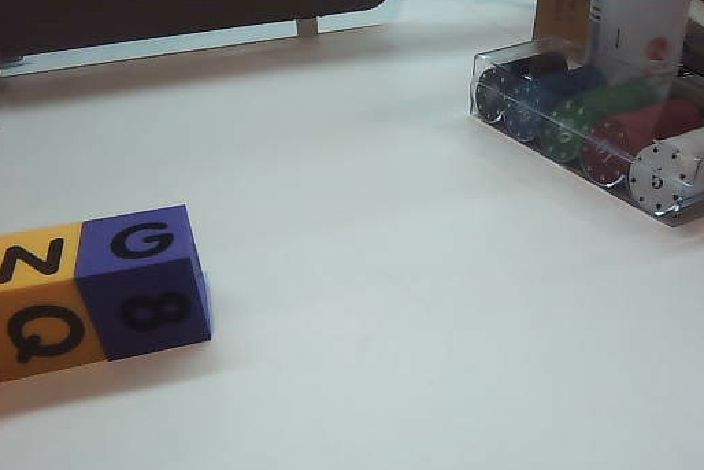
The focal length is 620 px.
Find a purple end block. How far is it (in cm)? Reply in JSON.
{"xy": [139, 280], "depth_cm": 28.2}
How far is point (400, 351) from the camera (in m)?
0.297
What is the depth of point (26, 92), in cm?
63.3
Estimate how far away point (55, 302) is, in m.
0.281
